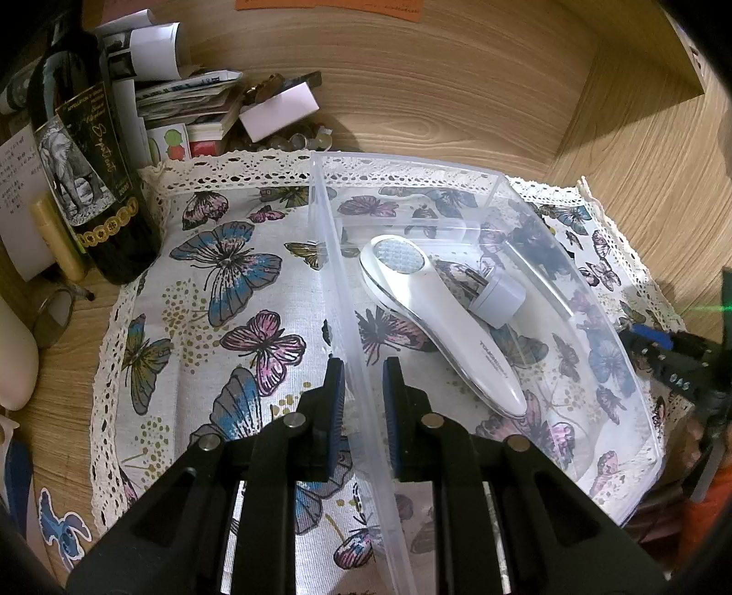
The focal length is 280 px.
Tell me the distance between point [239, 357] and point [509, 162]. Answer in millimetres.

475 mm.

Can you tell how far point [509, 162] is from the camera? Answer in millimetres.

391 mm.

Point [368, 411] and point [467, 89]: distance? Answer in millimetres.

397 mm.

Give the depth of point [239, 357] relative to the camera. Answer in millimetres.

151 mm.

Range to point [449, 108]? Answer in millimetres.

307 mm.

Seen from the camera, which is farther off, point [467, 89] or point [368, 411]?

Point [467, 89].

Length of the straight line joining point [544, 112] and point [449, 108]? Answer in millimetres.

181 mm.

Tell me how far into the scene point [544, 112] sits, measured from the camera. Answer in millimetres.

314 mm.

